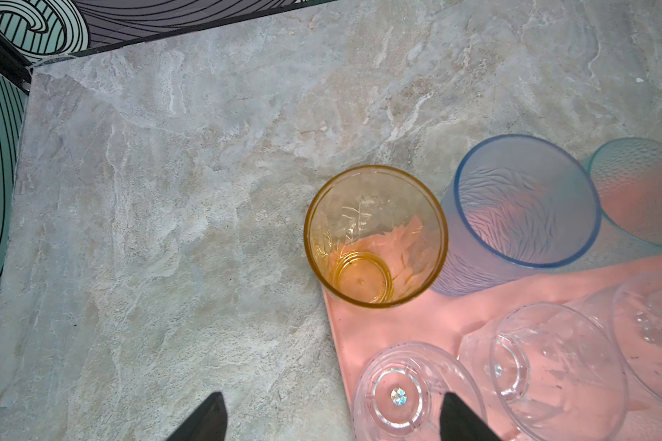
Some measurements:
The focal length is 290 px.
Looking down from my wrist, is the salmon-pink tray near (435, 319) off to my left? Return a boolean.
False
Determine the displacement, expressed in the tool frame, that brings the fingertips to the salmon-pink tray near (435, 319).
Right 101 mm / down 112 mm / forward 161 mm
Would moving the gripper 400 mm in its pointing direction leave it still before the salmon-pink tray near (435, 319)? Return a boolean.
False
